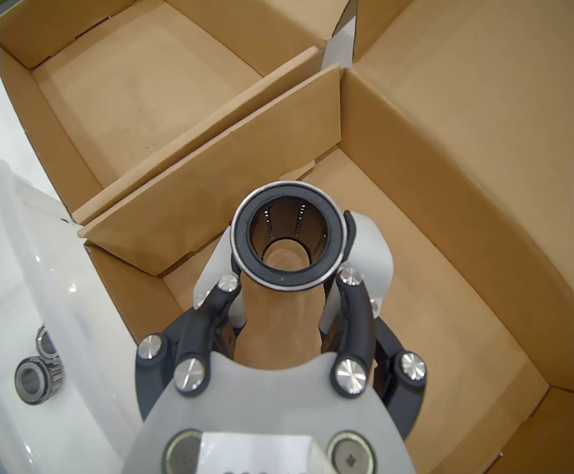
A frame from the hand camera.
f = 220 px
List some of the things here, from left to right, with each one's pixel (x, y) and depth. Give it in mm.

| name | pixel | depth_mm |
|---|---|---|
| brown cardboard box | [108, 95] | 225 |
| brown cardboard box | [449, 128] | 118 |

